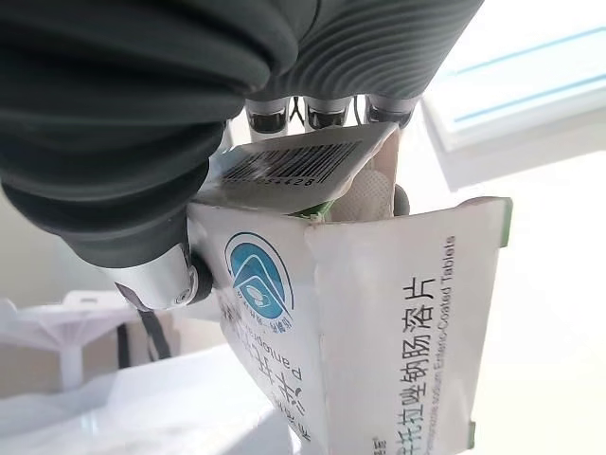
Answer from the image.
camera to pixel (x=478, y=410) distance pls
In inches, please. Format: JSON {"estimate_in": 19.6}
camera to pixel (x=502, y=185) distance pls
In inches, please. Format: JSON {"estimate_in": 22.6}
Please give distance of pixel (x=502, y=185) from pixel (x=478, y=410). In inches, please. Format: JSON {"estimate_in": 16.4}
